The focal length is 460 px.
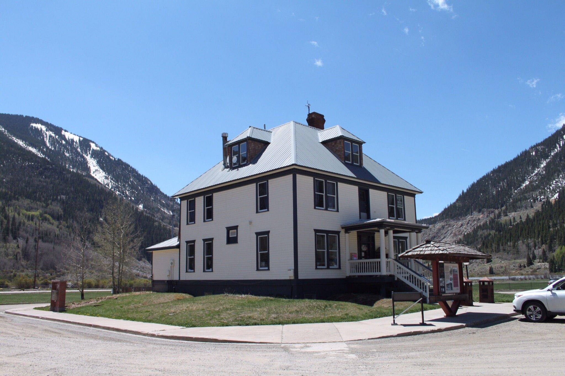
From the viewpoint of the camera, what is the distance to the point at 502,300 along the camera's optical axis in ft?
80.3

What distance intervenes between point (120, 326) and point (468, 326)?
12.5m

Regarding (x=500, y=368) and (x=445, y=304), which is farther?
(x=445, y=304)

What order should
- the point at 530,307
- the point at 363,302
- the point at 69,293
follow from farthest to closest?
1. the point at 69,293
2. the point at 363,302
3. the point at 530,307

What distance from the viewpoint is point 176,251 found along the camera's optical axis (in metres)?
34.8

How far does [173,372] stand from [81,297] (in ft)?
112

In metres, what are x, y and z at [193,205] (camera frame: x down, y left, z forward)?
(1.26, 6.50, 33.50)

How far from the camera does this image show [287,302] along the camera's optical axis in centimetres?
2153

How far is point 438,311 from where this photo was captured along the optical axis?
1973 cm

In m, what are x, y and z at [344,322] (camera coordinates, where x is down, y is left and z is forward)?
(5.03, -2.33, 17.19)

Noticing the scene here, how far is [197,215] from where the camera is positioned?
32594mm

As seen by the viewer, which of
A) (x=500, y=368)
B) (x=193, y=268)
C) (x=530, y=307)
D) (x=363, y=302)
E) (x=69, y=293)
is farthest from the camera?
(x=69, y=293)

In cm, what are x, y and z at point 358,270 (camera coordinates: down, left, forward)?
(477, -441, 2658)

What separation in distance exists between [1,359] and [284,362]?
6.53 meters

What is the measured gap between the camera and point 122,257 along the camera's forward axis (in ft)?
155

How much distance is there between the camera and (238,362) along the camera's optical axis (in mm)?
10070

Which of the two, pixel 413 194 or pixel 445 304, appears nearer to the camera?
pixel 445 304

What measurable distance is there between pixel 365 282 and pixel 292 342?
1338 cm

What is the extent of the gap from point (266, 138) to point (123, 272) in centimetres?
2957

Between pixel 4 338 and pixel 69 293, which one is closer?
pixel 4 338

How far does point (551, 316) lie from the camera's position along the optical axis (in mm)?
15727

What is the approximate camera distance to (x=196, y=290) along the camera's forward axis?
104ft

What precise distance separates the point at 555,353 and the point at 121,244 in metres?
43.1
